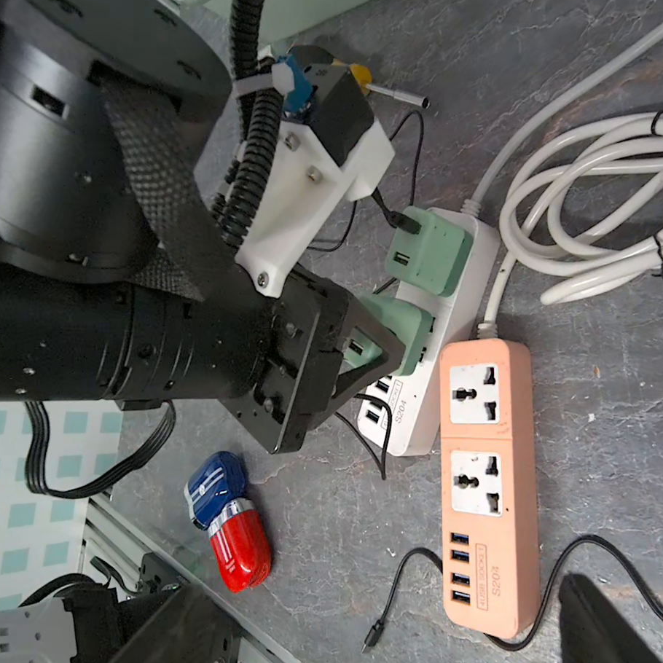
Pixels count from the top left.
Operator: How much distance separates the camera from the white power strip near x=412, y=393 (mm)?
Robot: about 330 mm
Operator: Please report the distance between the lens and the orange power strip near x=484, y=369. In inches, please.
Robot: about 11.7 in
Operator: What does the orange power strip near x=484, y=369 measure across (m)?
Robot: about 0.056 m
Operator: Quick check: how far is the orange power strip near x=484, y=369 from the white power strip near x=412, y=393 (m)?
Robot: about 0.056 m
